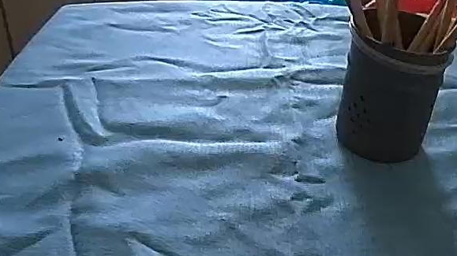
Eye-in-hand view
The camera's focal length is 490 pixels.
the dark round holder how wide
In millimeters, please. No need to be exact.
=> 71 millimeters
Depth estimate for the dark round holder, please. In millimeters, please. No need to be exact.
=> 334 millimeters
